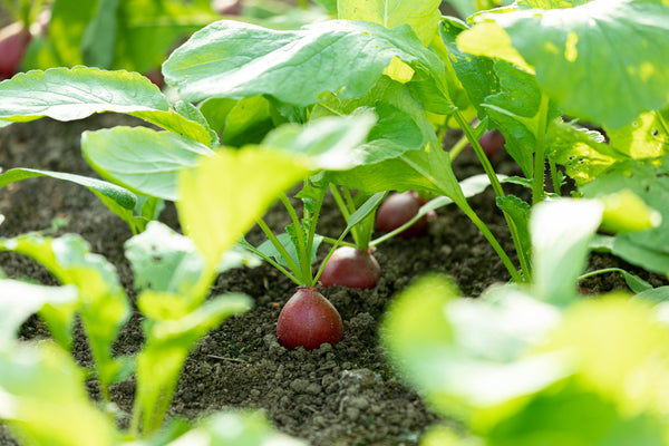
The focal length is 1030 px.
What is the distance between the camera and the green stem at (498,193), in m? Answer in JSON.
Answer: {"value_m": 0.493}
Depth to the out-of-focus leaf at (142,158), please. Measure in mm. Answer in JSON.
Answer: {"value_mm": 402}
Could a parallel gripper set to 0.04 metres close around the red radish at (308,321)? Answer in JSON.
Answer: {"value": true}
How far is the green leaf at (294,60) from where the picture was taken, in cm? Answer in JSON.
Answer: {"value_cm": 42.2}
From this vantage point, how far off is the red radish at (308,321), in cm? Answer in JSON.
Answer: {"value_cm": 47.1}
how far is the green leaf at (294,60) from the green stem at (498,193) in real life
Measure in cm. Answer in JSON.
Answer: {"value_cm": 12.9}
